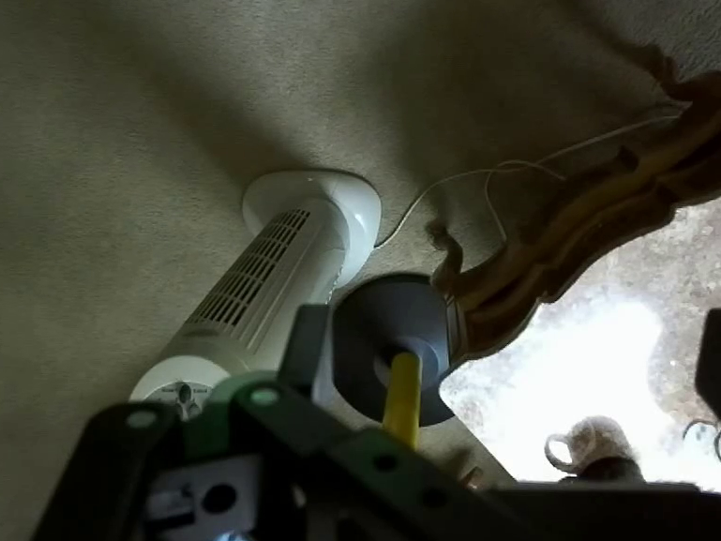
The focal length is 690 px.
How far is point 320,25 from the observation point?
126.2 cm

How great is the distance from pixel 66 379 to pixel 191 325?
0.963m

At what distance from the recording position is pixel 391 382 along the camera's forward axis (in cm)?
131.7

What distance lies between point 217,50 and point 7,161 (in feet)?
1.648

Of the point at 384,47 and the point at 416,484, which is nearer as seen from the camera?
the point at 416,484

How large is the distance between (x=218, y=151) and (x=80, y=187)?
30.5 cm

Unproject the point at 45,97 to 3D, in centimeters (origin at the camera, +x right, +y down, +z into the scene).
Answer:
(-61.6, -33.8, 136.2)

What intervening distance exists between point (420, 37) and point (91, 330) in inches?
37.02

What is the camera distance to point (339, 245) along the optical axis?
121.4 centimetres

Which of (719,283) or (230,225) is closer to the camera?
(719,283)

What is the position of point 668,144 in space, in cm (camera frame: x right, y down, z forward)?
(39.9, -16.3, 87.7)

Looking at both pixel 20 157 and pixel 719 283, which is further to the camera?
pixel 20 157

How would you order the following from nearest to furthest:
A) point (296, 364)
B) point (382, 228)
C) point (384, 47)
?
1. point (296, 364)
2. point (384, 47)
3. point (382, 228)

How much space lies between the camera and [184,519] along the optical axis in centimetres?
11.4

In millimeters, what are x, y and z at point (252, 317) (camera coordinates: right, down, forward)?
(-124, 54, 799)

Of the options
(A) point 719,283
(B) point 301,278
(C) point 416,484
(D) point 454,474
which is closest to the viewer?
(C) point 416,484

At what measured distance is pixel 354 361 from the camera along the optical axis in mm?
1410

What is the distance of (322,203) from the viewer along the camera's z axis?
1.309 meters

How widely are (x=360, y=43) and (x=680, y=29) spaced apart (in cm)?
57.2

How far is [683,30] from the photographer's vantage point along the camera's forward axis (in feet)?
3.944

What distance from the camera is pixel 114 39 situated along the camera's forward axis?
51.55 inches

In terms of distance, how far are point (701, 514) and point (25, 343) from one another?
167.5cm

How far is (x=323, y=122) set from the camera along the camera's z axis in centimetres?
132.3
